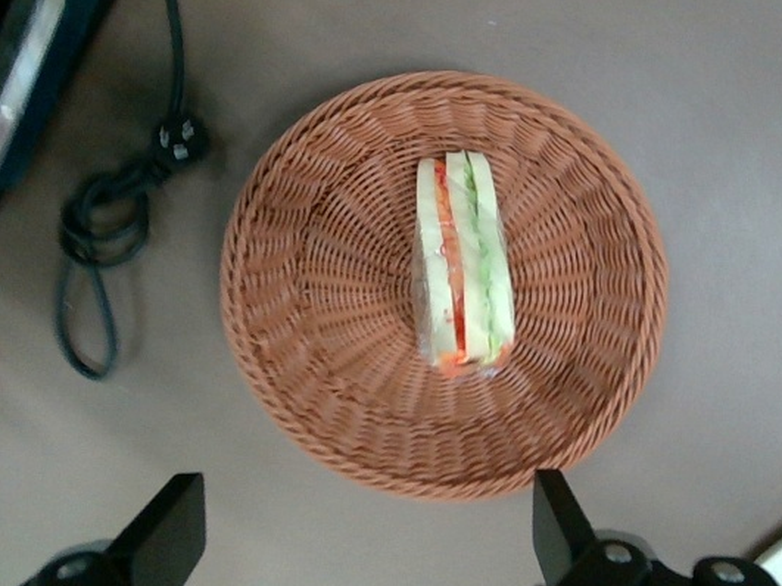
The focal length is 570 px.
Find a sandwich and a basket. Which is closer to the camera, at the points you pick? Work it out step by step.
Sandwich: pixel (464, 267), depth ~ 32.8 cm
Basket: pixel (299, 274), depth ~ 41.6 cm
Depths: 32.8 < 41.6
Closer to the camera: sandwich
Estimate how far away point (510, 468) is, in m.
0.41
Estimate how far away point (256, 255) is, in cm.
38.4
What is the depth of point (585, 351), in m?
0.42
